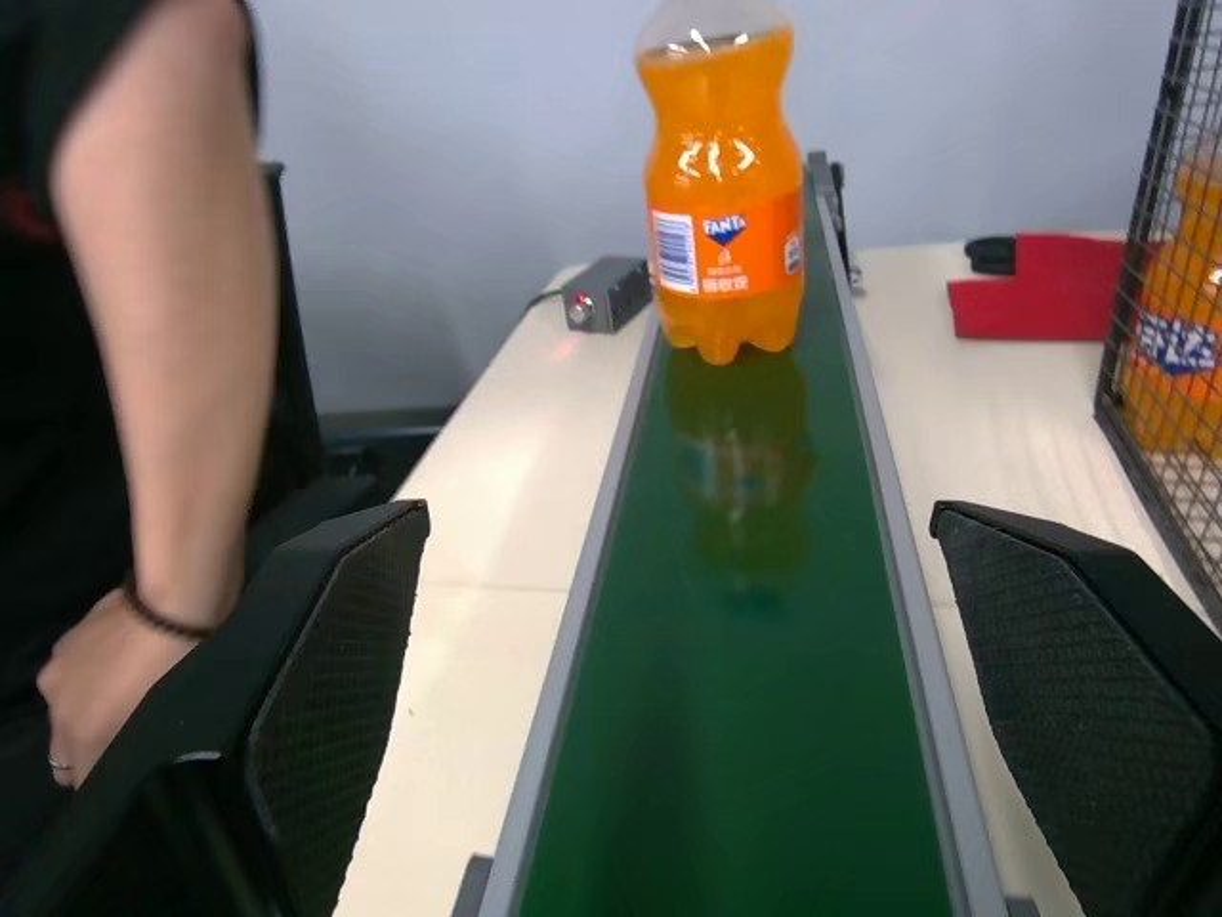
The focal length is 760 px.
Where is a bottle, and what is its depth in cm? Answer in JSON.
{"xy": [722, 172], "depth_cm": 27.8}
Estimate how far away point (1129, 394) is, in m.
0.330
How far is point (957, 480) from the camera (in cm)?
33.6
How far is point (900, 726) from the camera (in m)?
0.152
